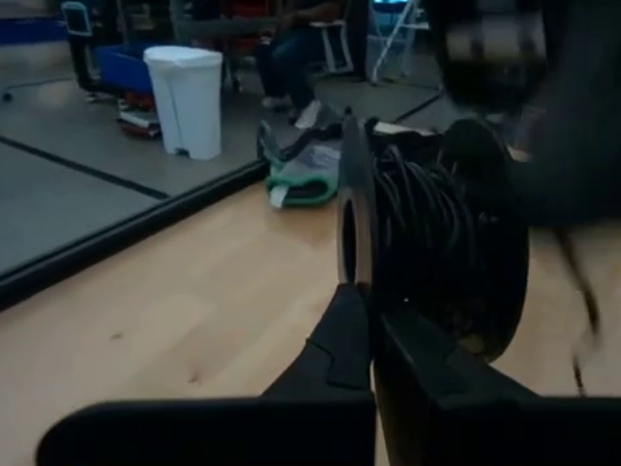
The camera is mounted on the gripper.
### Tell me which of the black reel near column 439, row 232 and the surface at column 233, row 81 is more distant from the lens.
surface at column 233, row 81

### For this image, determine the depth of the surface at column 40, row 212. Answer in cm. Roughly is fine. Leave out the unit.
218

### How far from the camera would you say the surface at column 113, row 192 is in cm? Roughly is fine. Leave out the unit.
237

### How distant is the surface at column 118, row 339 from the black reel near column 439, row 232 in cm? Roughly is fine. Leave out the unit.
25

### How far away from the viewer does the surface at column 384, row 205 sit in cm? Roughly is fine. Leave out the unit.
11

